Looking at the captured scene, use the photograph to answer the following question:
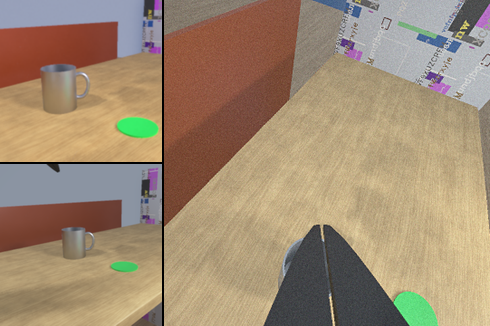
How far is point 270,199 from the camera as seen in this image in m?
0.50

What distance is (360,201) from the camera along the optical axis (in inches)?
21.98

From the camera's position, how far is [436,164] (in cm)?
70.9

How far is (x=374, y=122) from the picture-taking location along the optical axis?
2.529 ft

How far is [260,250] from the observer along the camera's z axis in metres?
0.43

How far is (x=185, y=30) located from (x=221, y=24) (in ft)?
0.39

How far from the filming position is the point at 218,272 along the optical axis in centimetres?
38.9

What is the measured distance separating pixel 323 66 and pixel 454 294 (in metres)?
0.85

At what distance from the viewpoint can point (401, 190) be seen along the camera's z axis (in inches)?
24.02

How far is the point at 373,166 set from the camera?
0.64 m

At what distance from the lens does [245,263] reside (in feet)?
1.34

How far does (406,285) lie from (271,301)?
0.26m

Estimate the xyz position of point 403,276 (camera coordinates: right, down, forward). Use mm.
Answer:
(153, 232, 469)

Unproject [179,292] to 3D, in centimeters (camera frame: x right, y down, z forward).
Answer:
(-24.7, 21.7, 35.7)

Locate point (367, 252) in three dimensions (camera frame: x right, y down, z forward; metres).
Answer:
(0.083, 0.191, 0.481)

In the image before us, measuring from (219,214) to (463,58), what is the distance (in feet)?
3.27
